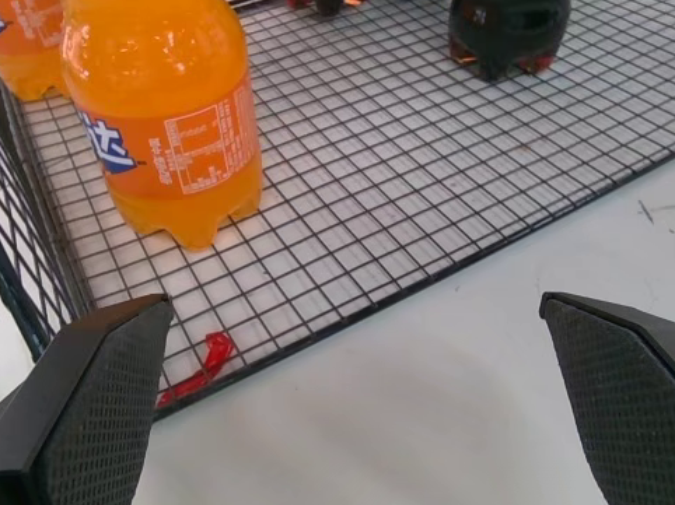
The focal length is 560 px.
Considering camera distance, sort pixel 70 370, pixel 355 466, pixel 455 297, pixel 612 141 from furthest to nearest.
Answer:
pixel 612 141
pixel 455 297
pixel 355 466
pixel 70 370

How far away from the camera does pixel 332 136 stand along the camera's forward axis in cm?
27.0

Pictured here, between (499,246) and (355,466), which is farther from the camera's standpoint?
(499,246)

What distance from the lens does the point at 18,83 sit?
0.946 ft

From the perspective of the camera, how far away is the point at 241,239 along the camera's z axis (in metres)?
0.227

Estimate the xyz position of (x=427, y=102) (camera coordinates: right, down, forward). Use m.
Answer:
(0.046, -0.076, 0.286)

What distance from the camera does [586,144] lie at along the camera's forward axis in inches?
10.18

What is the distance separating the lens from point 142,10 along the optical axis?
0.516ft

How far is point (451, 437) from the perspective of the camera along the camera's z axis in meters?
0.165

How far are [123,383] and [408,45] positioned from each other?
295mm

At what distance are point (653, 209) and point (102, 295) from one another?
221 millimetres

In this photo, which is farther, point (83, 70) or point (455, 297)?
point (455, 297)

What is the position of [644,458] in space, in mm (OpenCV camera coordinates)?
(41, 28, 76)

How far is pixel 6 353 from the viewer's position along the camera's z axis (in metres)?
0.191

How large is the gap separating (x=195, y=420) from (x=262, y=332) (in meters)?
0.038

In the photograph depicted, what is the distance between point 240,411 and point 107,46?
119 millimetres

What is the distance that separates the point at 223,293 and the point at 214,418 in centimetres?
5.2

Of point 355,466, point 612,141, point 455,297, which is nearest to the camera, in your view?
point 355,466

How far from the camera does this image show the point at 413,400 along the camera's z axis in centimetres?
17.3

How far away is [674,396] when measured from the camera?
70 millimetres

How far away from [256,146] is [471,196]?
0.301 ft

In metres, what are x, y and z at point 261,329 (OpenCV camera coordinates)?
(-0.027, 0.027, 0.195)

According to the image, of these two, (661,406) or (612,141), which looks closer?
(661,406)
